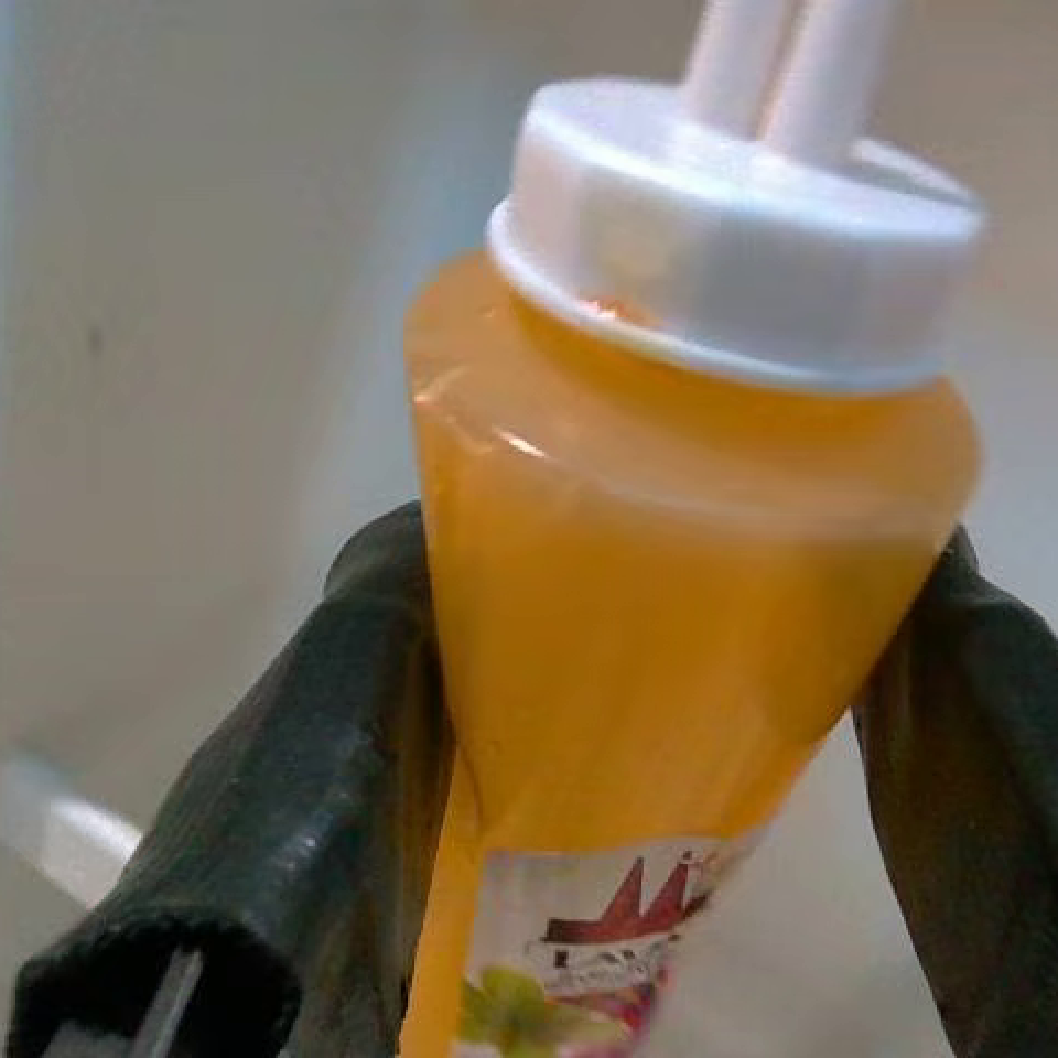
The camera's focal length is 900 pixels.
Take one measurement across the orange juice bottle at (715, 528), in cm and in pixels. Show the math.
Real span ~ 4.1 cm
Opposite edges: (427, 527), (952, 530)
Apparent span = sqrt((952 - 427)**2 + (530 - 527)**2) = 525 px
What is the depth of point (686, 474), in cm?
6.0
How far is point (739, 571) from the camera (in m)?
0.062
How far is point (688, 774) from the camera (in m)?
0.077
